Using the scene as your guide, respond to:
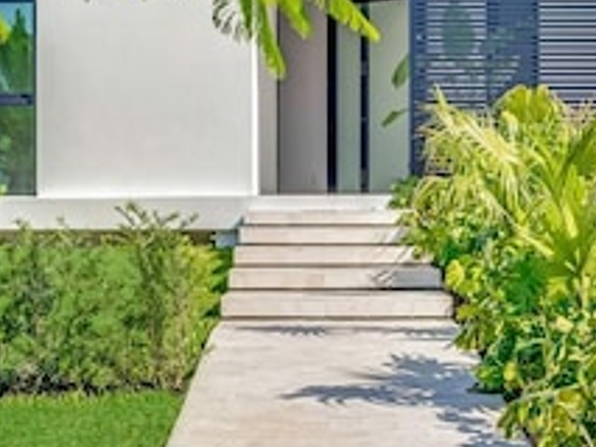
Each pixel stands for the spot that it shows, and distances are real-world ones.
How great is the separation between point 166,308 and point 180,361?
34cm

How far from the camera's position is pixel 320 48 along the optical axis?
792 inches

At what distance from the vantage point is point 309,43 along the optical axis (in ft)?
65.0

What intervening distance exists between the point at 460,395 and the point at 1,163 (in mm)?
7171

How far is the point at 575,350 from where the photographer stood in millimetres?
6779

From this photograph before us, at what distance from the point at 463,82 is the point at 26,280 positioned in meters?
6.35

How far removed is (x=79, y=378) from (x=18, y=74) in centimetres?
622

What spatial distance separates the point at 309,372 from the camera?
9027 mm

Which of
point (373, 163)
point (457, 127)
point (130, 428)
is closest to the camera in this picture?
point (130, 428)

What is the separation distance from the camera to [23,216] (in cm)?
1375

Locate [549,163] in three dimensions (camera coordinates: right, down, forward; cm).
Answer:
(141, -34, 797)

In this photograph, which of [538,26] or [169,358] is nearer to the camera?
[169,358]

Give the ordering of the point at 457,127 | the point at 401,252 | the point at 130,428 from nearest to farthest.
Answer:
the point at 130,428, the point at 457,127, the point at 401,252

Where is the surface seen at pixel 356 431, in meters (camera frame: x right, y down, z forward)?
(0.31, 1.07, 7.47)

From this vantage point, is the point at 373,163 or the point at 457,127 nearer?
the point at 457,127

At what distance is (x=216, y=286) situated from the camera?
38.3 ft

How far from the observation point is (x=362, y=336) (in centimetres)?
1043

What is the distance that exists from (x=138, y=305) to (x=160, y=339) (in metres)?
0.31

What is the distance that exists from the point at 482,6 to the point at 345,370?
5.84 meters

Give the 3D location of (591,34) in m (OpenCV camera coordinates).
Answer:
(2.91, -1.87, 14.01)

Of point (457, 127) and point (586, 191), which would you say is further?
point (457, 127)

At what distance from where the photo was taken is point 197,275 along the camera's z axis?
9.32 metres

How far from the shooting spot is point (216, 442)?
725 cm
